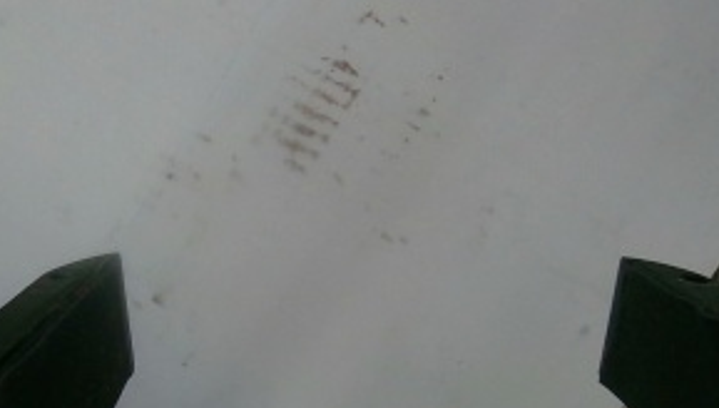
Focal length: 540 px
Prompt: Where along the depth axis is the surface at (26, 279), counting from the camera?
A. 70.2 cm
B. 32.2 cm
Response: B

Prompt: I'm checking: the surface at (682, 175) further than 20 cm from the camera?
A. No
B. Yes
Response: B

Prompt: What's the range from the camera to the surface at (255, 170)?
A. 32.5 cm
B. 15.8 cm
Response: A

